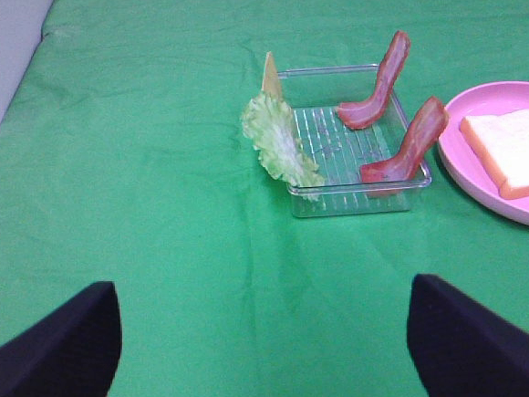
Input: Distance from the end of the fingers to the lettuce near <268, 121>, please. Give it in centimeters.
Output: 33.2
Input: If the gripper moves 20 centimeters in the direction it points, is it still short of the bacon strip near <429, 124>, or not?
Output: yes
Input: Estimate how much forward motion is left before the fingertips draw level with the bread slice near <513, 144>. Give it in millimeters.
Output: 354
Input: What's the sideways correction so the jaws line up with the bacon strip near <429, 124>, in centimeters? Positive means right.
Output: 16.0
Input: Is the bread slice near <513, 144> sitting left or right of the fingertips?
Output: right
